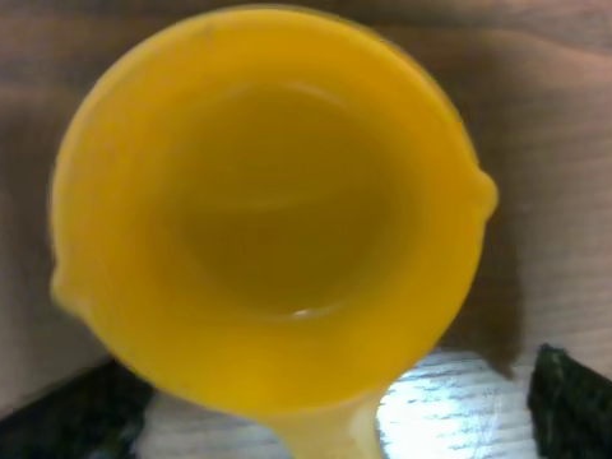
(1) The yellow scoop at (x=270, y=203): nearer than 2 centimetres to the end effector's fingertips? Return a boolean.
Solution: False
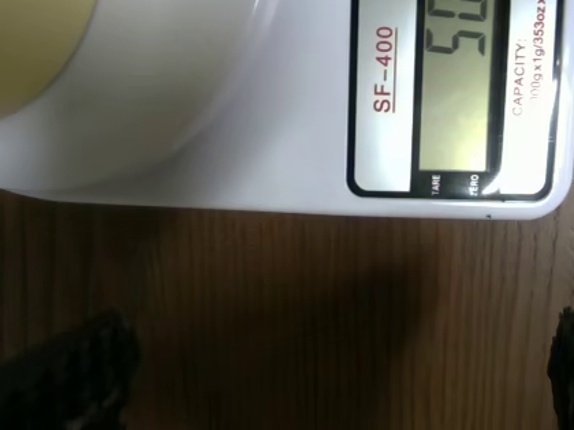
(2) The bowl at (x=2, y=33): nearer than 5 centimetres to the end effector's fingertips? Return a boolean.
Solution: False
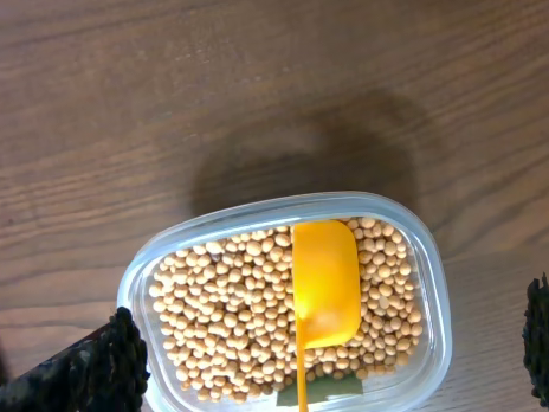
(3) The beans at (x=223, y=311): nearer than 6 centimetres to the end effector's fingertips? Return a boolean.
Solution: False
